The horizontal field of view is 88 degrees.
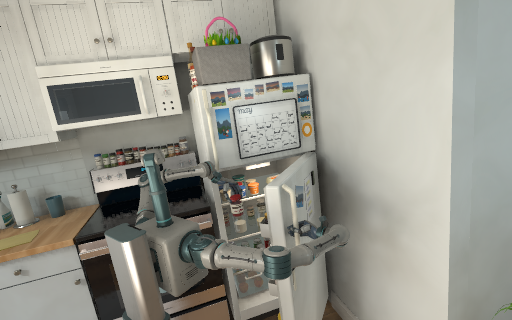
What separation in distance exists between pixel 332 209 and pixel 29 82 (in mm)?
2004

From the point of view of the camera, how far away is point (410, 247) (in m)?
1.134

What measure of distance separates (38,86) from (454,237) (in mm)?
2241

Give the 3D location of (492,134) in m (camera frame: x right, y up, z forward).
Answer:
(0.830, 0.090, 0.930)

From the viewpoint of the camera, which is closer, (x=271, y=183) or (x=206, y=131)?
(x=271, y=183)

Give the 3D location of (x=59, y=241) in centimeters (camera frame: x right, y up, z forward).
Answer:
(-110.3, -45.8, 148.8)

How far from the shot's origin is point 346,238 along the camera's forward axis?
40.68 inches

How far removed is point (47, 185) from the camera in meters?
1.973

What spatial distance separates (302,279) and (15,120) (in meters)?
1.909

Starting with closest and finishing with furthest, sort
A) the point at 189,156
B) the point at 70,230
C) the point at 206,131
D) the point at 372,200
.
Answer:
the point at 372,200 → the point at 206,131 → the point at 70,230 → the point at 189,156

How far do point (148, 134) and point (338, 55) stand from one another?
153.5 cm

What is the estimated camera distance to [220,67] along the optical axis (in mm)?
1441

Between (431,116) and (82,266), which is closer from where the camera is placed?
(431,116)

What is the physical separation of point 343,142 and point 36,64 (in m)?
1.846

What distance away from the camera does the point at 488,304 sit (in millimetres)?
1086

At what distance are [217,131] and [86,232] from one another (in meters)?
0.980

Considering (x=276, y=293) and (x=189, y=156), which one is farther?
(x=189, y=156)

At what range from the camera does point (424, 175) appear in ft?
3.283

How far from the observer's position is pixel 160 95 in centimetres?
173.8

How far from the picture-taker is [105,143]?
2.044 metres

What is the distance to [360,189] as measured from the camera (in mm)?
1386

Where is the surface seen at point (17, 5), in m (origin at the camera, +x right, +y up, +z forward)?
(-1.352, 0.876, 1.502)

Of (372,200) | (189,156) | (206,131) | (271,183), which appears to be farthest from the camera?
(189,156)
